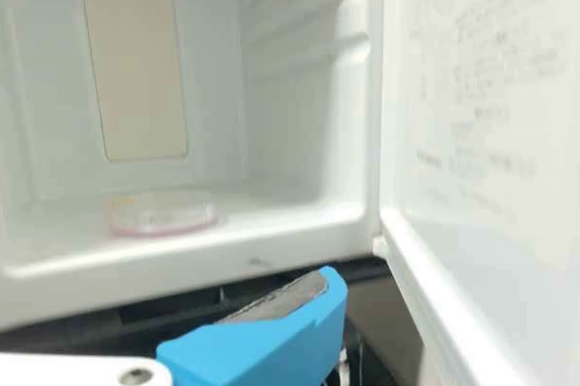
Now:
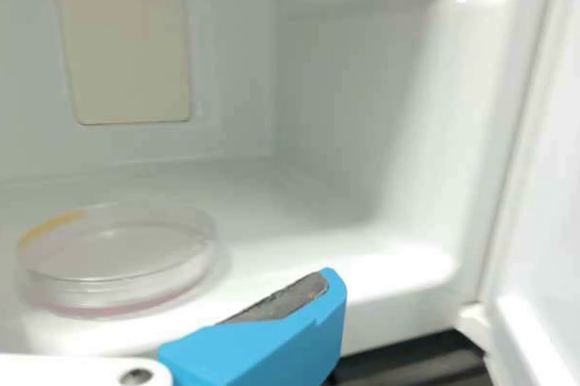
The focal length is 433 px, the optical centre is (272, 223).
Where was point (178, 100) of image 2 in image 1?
[179, 140]
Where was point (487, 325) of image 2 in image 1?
[387, 245]
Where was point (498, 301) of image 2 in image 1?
[385, 221]
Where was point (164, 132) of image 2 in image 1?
[169, 163]
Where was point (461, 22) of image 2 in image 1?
[346, 70]
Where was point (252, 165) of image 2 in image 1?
[235, 183]
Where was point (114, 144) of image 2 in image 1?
[133, 174]
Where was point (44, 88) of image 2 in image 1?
[85, 135]
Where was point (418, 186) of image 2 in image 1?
[339, 168]
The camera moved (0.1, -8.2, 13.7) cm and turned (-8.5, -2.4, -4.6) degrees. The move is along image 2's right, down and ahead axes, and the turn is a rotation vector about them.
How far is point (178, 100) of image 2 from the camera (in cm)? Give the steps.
In image 1: (179, 140)
Lens distortion: small
Without the rotation = (179, 140) rotated by (8.5, 2.4, 4.6) degrees = (204, 65)
Disparity in y = 65 - 100 = -35 px
Pixels from centre = 65 - 223 = -158 px
Depth = (focal length * move down - pixels from centre * move ahead) / disparity = (433 * (-8.2) - (-158) * 13.7) / (-35) = (-3550.6 - (-2164.6)) / (-35) = -1386 / (-35) = 39.6 cm
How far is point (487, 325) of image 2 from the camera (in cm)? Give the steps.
In image 1: (387, 245)
Lens distortion: small
Without the rotation = (387, 245) rotated by (8.5, 2.4, 4.6) degrees = (407, 191)
Disparity in y = 191 - 325 = -134 px
Pixels from centre = 191 - 223 = -32 px
Depth = (focal length * move down - pixels from centre * move ahead) / disparity = (433 * (-8.2) - (-32) * 13.7) / (-134) = (-3550.6 - (-438.4)) / (-134) = -3112.2 / (-134) = 23.2 cm
